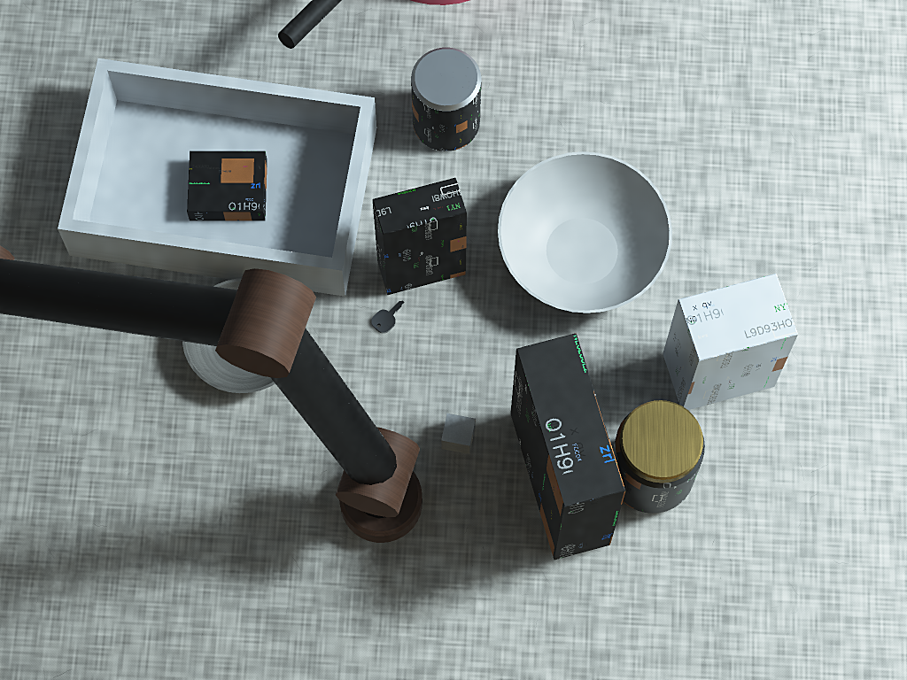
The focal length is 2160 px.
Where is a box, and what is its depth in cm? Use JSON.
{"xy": [566, 446], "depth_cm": 202.8}
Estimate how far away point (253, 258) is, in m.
2.234
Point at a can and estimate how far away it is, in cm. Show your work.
Location: (445, 98)
Edge pixels: (412, 99), (480, 99)
Size in the image = 480 - 412 = 68 px
Actual size ≈ 7.2 cm
Distance = focal length * actual size / size in the image = 2160 * 7.2 / 68 = 228.7 cm
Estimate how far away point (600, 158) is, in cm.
229.3
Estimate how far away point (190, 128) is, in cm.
236.1
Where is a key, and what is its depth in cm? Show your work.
Location: (385, 319)
Edge pixels: (375, 328), (403, 301)
Size in the image = sqrt((403 - 375)^2 + (328 - 301)^2) = 39 px
Actual size ≈ 4.2 cm
Distance = focal length * actual size / size in the image = 2160 * 4.2 / 39 = 232.6 cm
